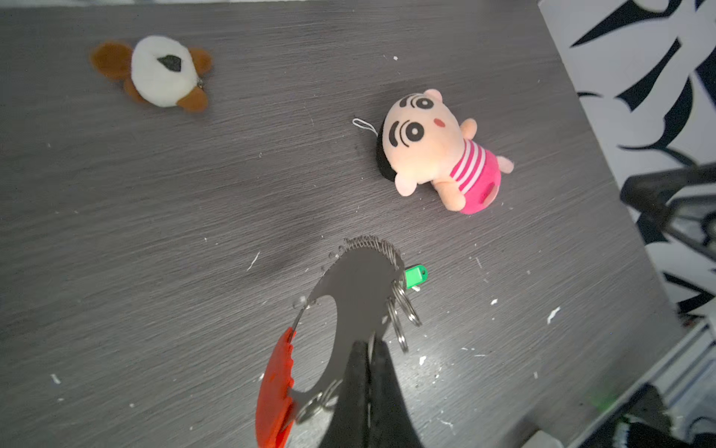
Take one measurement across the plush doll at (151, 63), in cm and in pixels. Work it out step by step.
Actual size ≈ 7.1 cm
Endpoints: (145, 102), (156, 35)
Apparent size = √((156 - 145)² + (102 - 35)²) = 68 px
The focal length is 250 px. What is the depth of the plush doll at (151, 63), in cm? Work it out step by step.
Depth = focal length · actual size / apparent size = 250 · 7.1 / 68 = 26.1 cm
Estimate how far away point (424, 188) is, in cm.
37.8
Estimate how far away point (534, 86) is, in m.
0.493
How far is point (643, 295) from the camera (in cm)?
46.4
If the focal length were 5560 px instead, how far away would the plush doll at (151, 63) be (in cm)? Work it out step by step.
Depth = focal length · actual size / apparent size = 5560 · 7.1 / 68 = 580.5 cm
